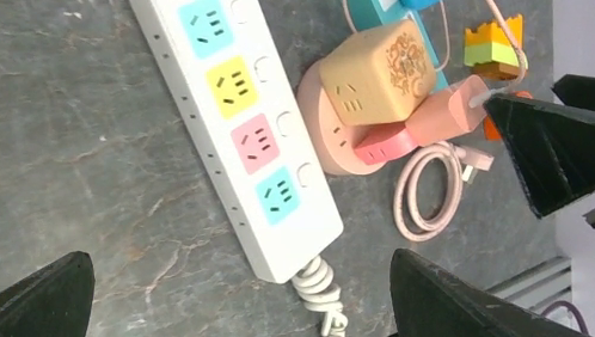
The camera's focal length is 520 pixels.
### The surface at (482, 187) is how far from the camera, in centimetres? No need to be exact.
61 centimetres.

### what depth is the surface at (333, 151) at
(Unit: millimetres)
410 millimetres.

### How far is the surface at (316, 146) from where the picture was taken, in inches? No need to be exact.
16 inches.

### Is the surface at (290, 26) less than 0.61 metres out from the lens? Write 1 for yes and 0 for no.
1

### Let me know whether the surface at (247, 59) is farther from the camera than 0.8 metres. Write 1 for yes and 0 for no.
0

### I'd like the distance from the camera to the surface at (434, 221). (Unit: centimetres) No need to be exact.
53 centimetres.

